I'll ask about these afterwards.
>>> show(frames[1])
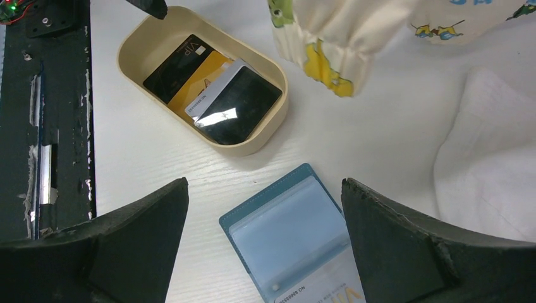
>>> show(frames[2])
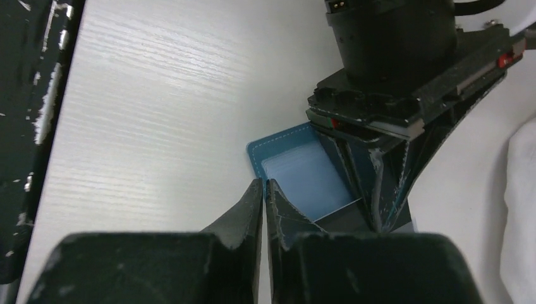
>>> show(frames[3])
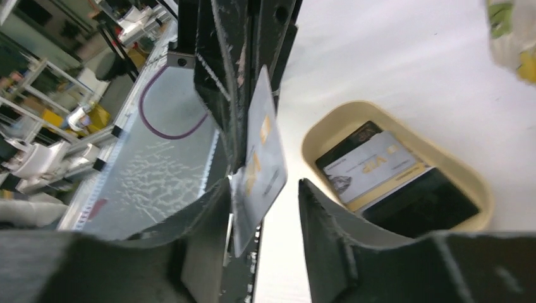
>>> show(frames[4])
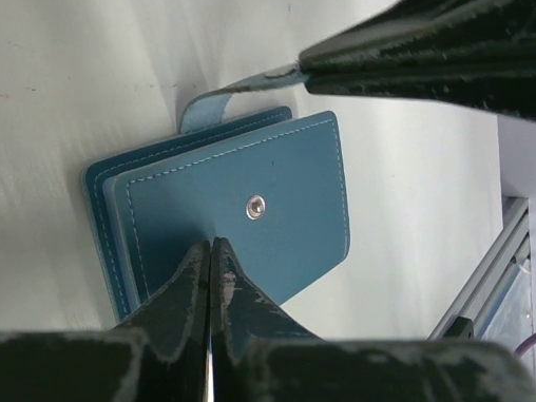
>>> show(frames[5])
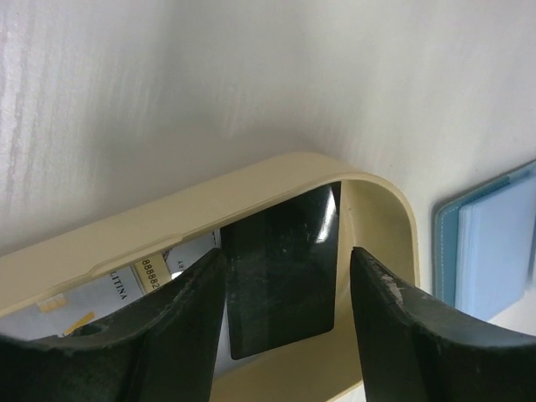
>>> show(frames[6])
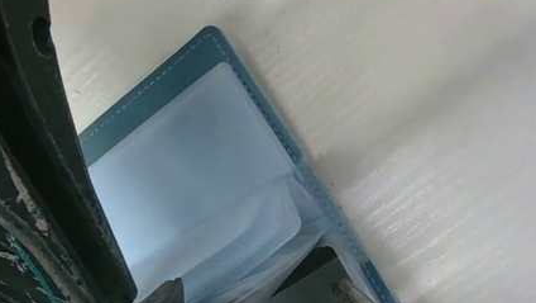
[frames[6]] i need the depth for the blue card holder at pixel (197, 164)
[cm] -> 20.5 cm
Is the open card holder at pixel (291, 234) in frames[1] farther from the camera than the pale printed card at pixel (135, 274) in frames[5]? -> Yep
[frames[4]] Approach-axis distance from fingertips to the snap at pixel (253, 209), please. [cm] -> 1.8 cm
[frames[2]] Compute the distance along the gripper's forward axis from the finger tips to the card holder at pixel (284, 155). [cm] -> 3.2 cm
